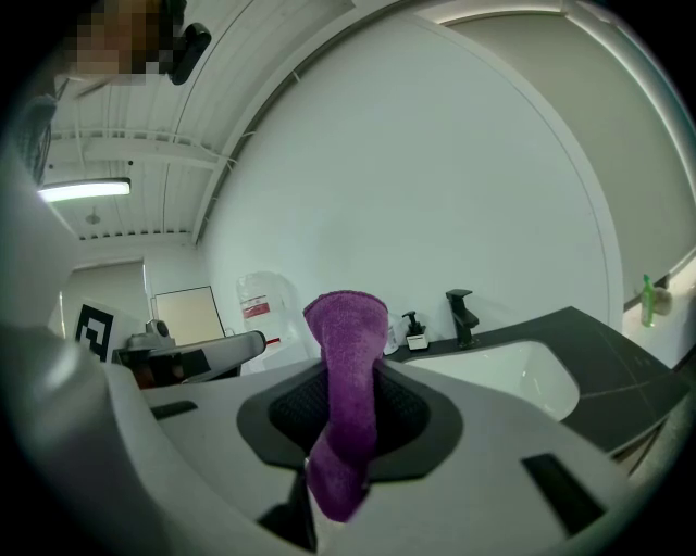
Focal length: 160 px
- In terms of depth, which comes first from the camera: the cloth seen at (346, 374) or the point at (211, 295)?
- The cloth seen at (346, 374) is closer.
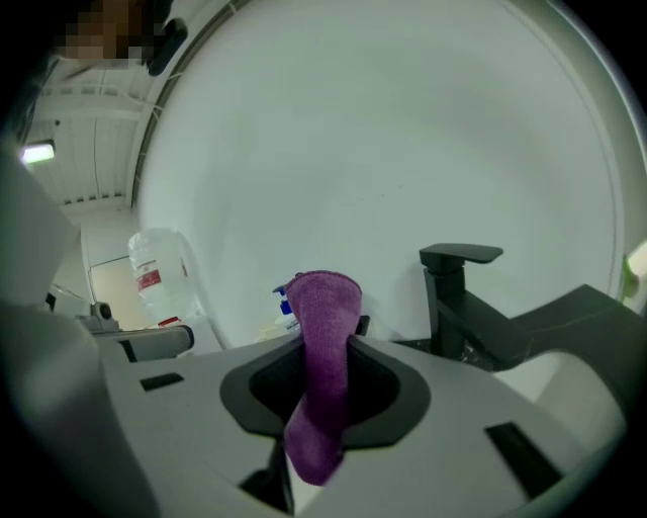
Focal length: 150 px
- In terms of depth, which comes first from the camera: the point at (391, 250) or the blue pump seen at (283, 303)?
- The point at (391, 250) is closer.
